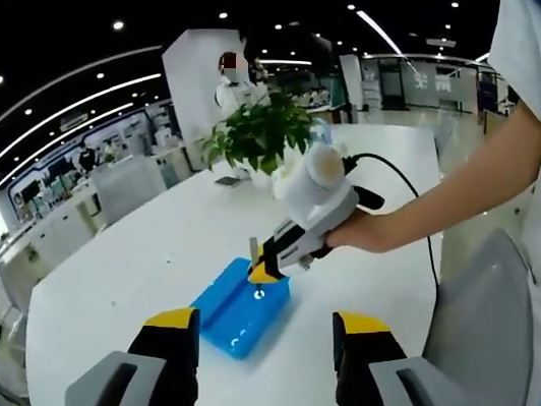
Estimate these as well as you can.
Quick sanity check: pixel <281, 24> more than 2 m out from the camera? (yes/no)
Yes.
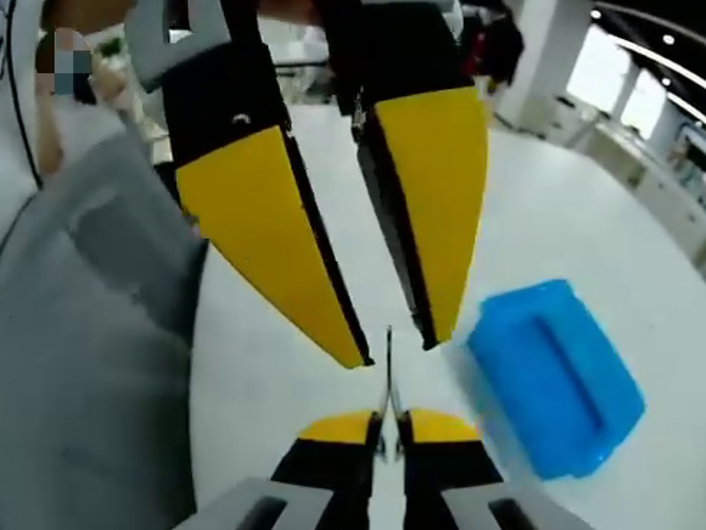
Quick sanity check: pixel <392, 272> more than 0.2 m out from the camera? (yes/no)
Yes.
